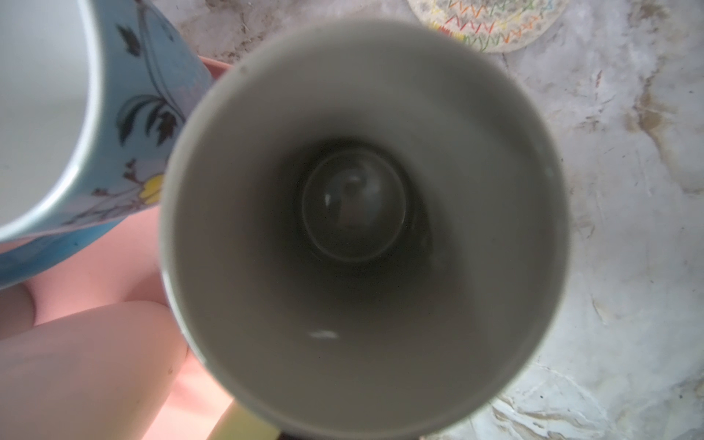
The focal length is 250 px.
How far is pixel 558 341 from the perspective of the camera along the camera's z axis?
174 millimetres

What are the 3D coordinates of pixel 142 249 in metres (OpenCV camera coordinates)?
(-0.137, 0.020, 0.166)

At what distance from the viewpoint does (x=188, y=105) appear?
80mm

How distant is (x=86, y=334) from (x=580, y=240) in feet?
0.941

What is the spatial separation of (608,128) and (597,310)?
0.113 metres

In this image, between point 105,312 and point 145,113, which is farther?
point 105,312

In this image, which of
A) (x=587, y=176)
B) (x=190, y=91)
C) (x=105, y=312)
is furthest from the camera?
(x=587, y=176)

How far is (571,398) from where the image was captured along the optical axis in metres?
0.179

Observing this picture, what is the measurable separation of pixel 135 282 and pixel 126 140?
0.151 meters

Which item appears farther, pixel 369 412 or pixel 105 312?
pixel 105 312

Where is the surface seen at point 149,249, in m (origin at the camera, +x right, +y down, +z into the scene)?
(-0.132, 0.020, 0.166)

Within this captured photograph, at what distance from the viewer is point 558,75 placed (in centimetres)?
15.3

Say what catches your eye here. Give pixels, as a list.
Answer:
- dark grey cup [361, 228]

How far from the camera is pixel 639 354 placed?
174 mm

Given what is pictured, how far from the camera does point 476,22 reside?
144mm

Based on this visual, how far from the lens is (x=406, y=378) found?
0.207 ft

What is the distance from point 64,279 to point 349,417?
224 millimetres

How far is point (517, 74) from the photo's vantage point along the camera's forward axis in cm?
15.4
